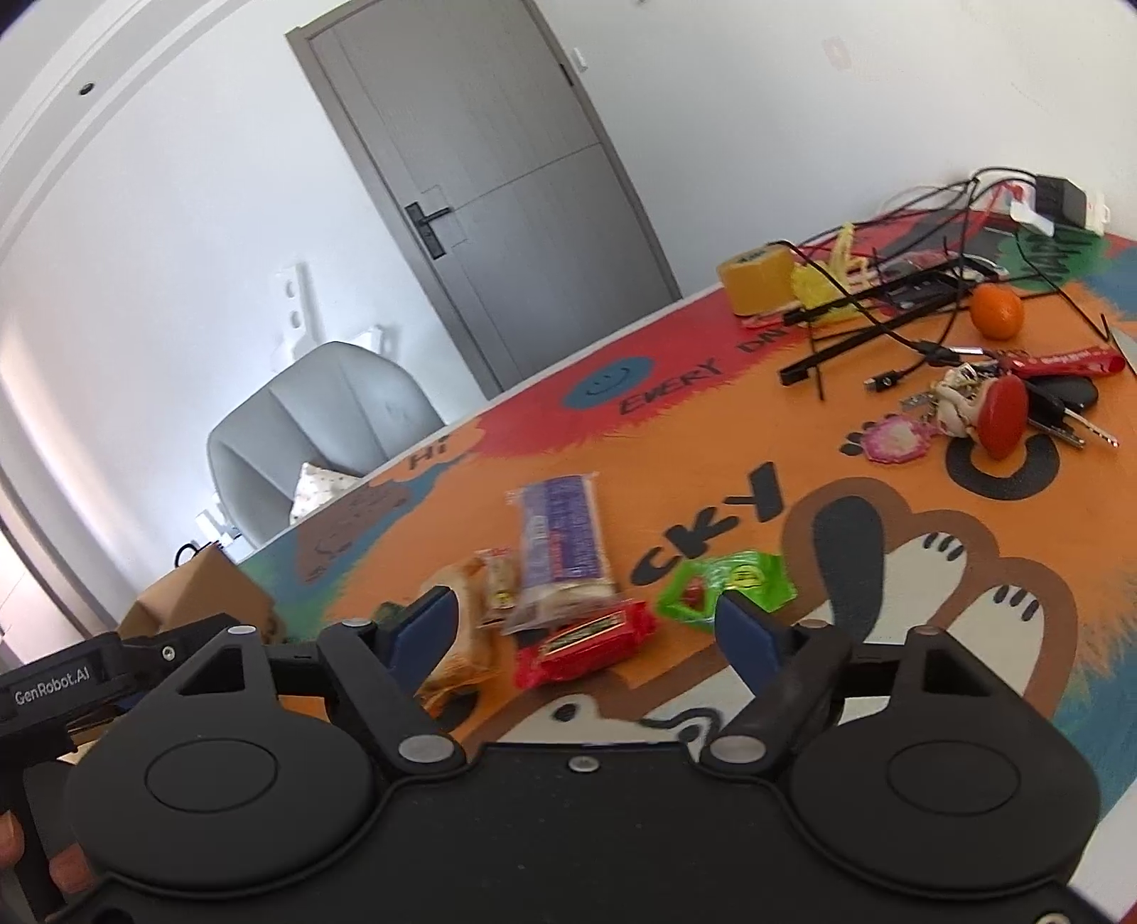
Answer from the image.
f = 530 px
- What's the red packet's width? Give it in inches. Answer in a sentence.
- Edge to edge, the red packet spans 1.0 inches.
